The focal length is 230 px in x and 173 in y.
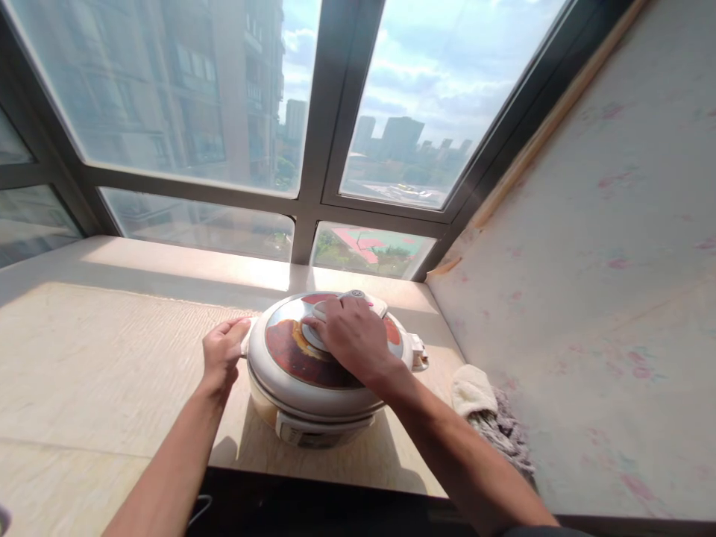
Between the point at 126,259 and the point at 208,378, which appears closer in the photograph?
the point at 208,378

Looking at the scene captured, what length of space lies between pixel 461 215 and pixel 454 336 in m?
0.51

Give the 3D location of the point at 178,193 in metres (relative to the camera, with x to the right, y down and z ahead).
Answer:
(-0.648, -0.363, 0.774)

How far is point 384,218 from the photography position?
80.6 centimetres

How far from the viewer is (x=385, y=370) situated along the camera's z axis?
0.26 meters

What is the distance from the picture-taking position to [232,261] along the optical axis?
34.59 inches

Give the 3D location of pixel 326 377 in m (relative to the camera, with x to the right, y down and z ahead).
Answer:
(-0.039, 0.179, 0.285)

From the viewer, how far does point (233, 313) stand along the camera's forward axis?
629 millimetres

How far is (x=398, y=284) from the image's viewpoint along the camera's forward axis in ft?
3.12

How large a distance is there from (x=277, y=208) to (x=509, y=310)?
77.4cm

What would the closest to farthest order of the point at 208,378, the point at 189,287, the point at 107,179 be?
the point at 208,378 → the point at 189,287 → the point at 107,179

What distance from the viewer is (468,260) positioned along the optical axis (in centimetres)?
77.1

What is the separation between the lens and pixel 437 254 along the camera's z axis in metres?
0.91

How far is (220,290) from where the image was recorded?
67.9cm

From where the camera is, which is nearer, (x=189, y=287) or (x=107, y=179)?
(x=189, y=287)

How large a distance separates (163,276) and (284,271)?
38.5cm

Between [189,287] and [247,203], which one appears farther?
[247,203]

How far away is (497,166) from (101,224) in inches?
55.23

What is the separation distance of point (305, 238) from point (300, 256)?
10.6 centimetres

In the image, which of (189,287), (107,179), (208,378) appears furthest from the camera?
(107,179)

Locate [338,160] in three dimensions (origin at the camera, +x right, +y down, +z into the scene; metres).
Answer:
(-0.058, -0.422, 0.680)

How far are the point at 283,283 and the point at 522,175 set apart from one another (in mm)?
775

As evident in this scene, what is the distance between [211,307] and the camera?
62.9 cm
